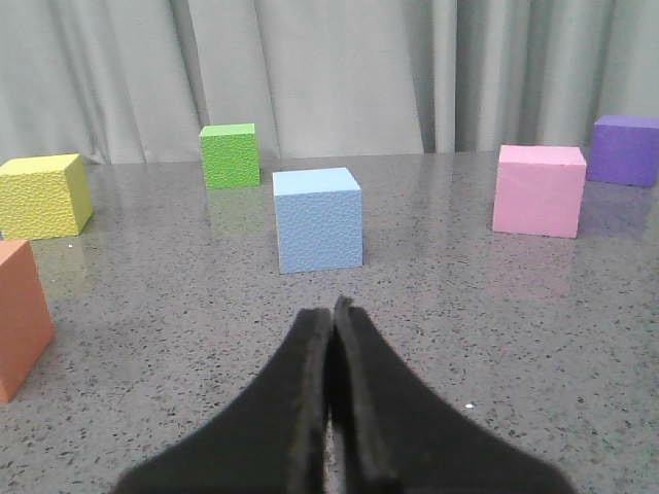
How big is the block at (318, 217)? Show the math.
Actual span ~ 7.8 cm
Endpoints: (315, 170), (323, 268)
Span in pixels = sqrt((323 - 315)**2 + (268 - 170)**2) = 98 px
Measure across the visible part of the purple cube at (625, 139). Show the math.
Actual span ~ 7.0 cm
Endpoints: (621, 183), (628, 116)
Span in pixels = sqrt((628 - 621)**2 + (183 - 116)**2) = 67 px
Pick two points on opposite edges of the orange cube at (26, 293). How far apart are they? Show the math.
Actual span ~ 7.2 cm
Endpoints: (26, 241), (26, 377)
Span in pixels = 377 - 241 = 136 px
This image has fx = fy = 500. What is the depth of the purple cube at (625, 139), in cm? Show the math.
Distance = focal length * actual span / span in pixels = 500 * 7.0 / 67 = 52.2 cm
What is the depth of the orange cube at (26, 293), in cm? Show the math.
Distance = focal length * actual span / span in pixels = 500 * 7.2 / 136 = 26.5 cm
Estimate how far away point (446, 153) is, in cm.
68.5
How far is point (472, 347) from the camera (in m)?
0.271
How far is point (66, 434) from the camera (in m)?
0.226
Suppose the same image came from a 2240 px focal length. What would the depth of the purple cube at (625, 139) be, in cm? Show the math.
Distance = focal length * actual span / span in pixels = 2240 * 7.0 / 67 = 234.0 cm
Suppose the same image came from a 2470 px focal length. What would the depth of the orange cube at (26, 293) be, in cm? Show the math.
Distance = focal length * actual span / span in pixels = 2470 * 7.2 / 136 = 130.8 cm
